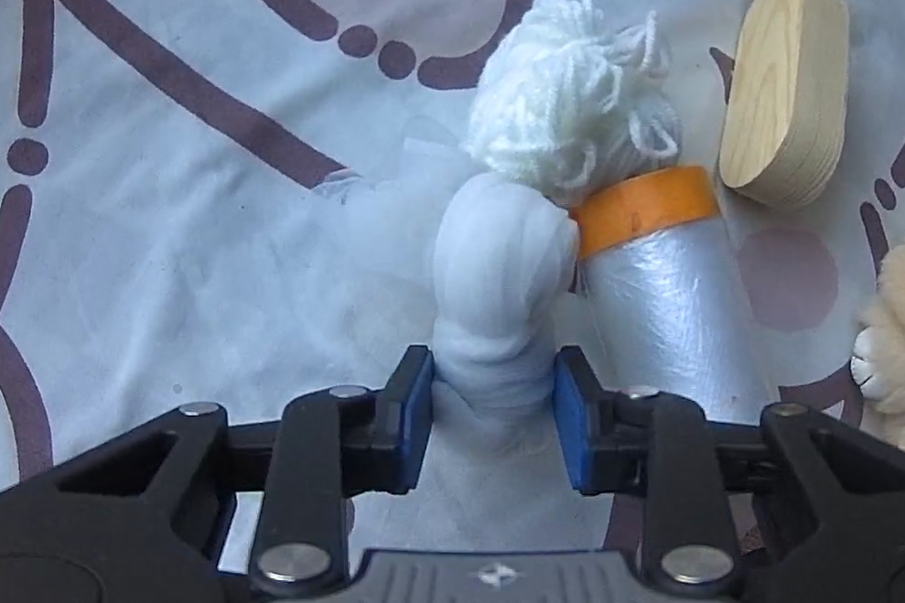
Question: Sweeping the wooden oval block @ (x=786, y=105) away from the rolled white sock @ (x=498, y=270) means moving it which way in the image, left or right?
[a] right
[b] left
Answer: [a]

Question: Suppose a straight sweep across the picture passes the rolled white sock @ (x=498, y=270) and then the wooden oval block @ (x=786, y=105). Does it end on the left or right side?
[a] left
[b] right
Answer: [b]

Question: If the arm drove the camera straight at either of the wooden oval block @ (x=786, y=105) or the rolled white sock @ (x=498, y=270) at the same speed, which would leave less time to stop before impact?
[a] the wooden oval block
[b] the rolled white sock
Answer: [b]

